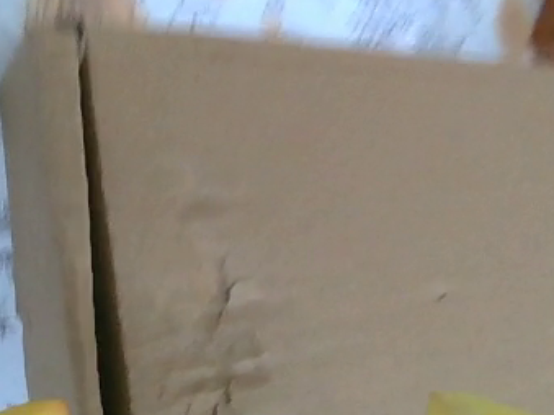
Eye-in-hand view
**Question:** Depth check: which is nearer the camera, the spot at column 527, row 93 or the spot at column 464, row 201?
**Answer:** The spot at column 464, row 201

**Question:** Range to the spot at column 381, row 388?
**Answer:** 16.2 cm

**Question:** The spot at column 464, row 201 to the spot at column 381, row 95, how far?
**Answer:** 4.2 cm

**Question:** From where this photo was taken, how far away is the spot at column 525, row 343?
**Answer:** 19.9 cm

